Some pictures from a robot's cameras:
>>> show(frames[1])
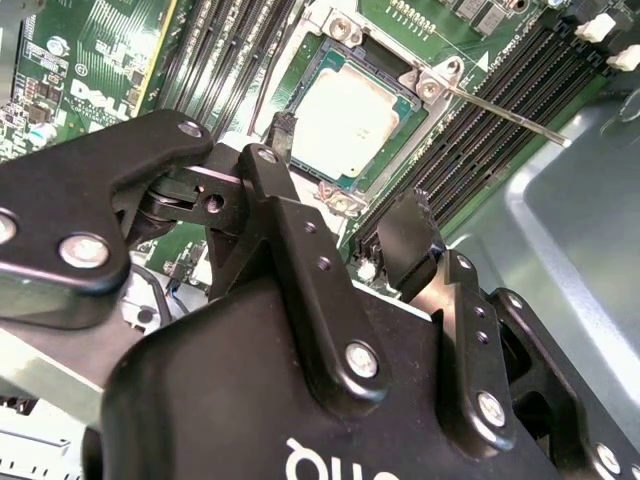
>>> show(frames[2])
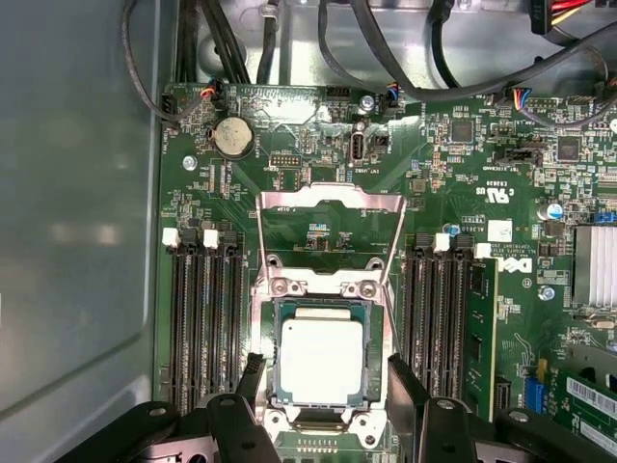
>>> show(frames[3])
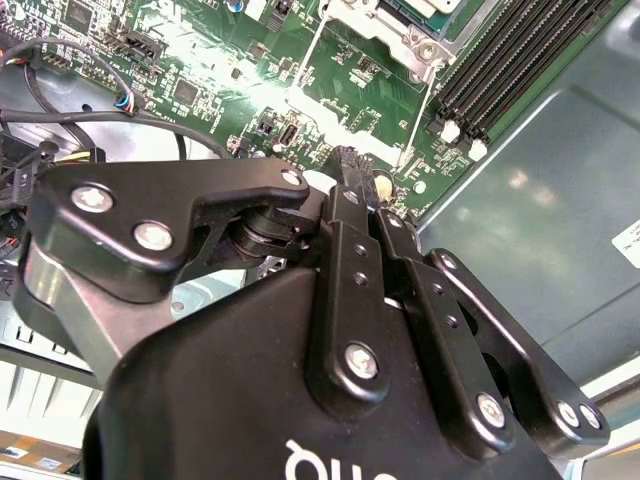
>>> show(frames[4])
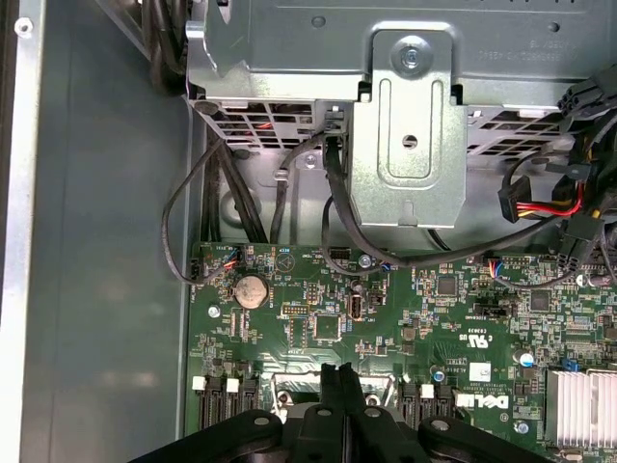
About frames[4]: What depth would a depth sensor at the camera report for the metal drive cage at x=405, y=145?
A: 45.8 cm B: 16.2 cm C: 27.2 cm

B

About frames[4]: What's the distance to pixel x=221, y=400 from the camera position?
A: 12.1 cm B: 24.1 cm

B

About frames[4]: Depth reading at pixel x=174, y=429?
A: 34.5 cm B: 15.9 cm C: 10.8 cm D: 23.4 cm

D

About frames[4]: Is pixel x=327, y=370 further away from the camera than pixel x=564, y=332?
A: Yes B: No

B

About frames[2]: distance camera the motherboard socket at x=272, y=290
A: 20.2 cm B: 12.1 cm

A

